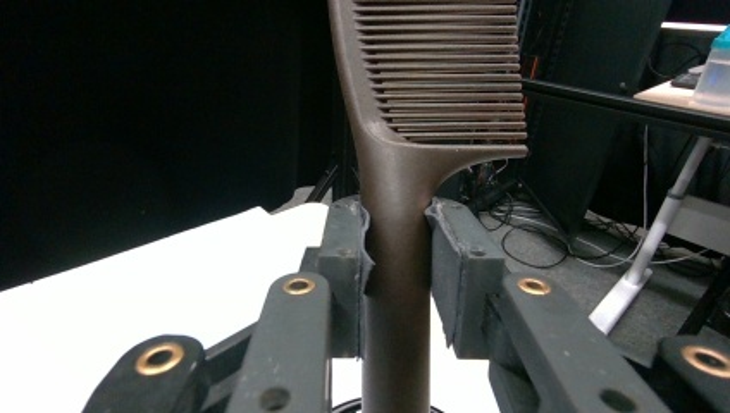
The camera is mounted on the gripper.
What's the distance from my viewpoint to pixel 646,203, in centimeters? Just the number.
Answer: 142.9
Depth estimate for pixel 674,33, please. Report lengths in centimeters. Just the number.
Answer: 126.5
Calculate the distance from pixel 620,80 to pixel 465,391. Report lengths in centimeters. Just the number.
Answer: 126.2
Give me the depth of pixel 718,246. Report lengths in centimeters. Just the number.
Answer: 114.7
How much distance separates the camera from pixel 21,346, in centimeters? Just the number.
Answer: 29.7
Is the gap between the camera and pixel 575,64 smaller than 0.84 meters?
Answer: No.
